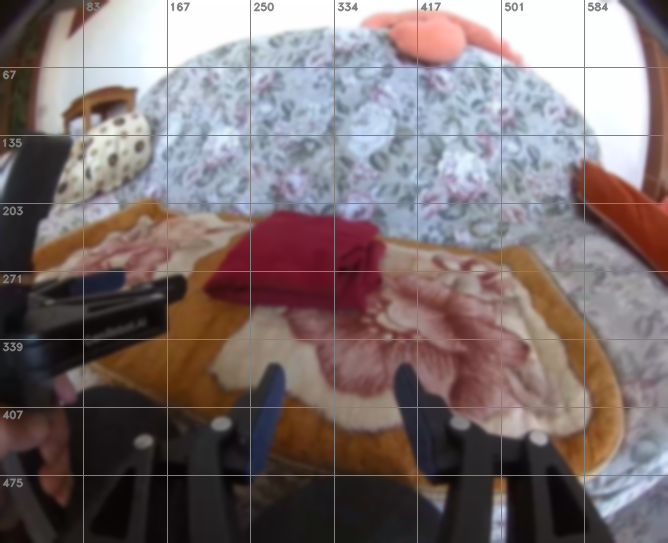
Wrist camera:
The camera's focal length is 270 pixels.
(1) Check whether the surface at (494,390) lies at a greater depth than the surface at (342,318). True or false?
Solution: False
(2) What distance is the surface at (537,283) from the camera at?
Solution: 374 mm
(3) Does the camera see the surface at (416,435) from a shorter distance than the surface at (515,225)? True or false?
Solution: True
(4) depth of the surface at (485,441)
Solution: 60 mm
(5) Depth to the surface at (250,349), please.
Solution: 250 mm
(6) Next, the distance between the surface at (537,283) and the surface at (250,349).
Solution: 447 mm
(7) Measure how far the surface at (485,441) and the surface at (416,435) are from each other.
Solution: 25 mm
